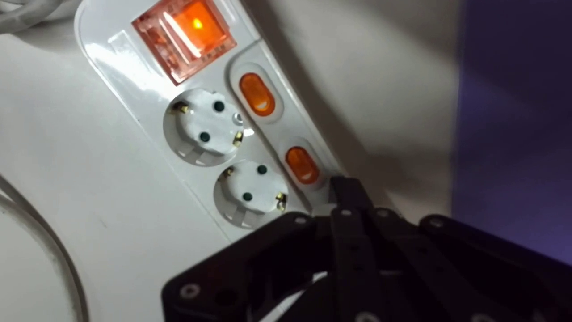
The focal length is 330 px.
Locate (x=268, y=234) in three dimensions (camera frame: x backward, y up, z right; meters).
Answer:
(-0.111, -0.024, -0.006)

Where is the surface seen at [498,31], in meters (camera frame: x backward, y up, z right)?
(-0.174, 0.069, 0.111)

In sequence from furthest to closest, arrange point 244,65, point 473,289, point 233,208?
point 233,208 > point 244,65 > point 473,289

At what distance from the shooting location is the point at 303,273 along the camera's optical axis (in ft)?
0.406

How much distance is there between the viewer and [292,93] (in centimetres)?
16.1

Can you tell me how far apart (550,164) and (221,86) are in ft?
0.640

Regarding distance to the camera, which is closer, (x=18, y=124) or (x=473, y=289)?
(x=473, y=289)

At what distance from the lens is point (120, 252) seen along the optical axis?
0.234m

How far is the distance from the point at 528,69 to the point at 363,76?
0.289 feet

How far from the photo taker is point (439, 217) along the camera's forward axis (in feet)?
0.402

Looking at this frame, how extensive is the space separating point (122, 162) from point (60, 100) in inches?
1.98

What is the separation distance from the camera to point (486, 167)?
19.8 cm

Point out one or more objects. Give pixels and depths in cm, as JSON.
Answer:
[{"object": "main switch", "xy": [184, 42], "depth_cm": 15.2}]

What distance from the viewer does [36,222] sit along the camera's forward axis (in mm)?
227

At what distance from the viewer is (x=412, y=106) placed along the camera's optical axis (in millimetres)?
189

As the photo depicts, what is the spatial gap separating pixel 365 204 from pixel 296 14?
0.351 feet

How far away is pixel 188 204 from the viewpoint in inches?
8.63

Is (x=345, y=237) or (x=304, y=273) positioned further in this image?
(x=304, y=273)
